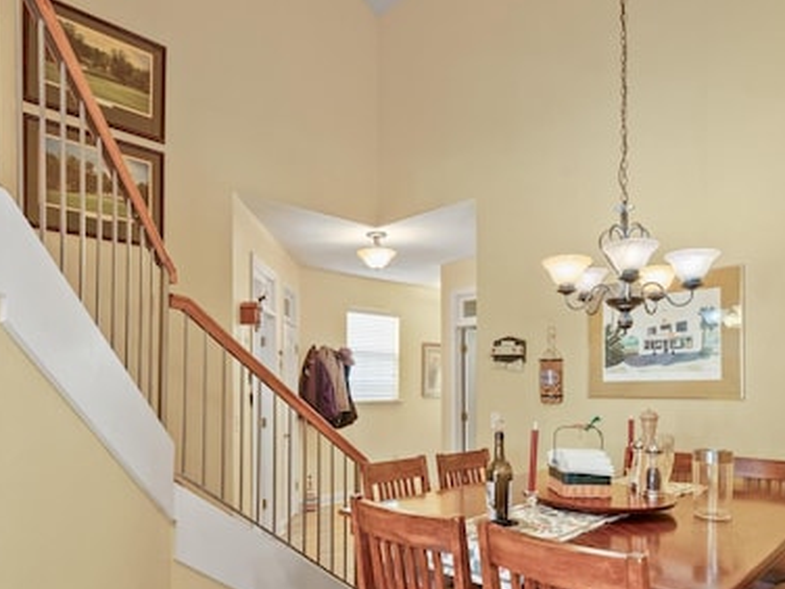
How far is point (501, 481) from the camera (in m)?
1.862
